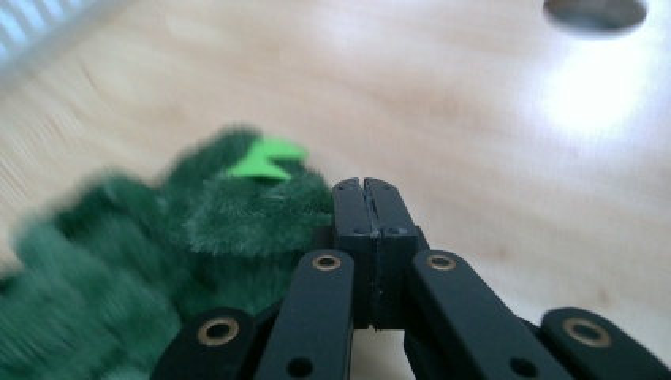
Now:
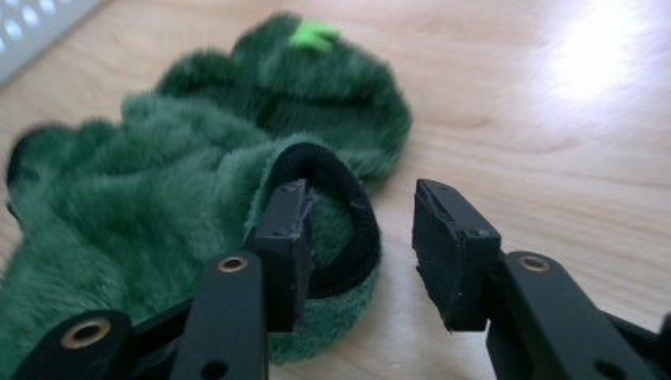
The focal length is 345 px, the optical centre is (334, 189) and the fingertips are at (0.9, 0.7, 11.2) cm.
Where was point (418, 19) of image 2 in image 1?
[431, 97]
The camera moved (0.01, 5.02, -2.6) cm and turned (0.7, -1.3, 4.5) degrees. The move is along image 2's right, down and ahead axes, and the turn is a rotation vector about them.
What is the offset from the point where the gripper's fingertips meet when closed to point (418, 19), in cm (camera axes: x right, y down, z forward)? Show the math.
Same point in image 1: (431, 97)
Lens distortion: small
Corrected for the turn = (431, 97) rotated by (-0.7, 1.3, -4.5) degrees = (432, 93)
Parallax in y = 93 - 19 = 74 px
Pixels from centre = 93 - 189 = -96 px
Depth = (focal length · move down - pixels from centre · move ahead) / parallax = (345 · 5.02 - (-96) · (-2.6)) / 74 = (1731.9 - 249.6) / 74 = 1482.3 / 74 = 20.0 cm
Right of the camera = (x - centre x) · depth / focal length = (418 - 334) · 20.0 / 345 = 4.9 cm
Down from the camera = (y - centre y) · depth / focal length = (19 - 189) · 20.0 / 345 = -9.9 cm
Offset = (right, down, depth) - fingertips = (4.9, -9.9, 20.0) - (0.9, 0.7, 11.2) = (4.0, -10.6, 8.8) cm
Would closing now pinch that exact spot? no
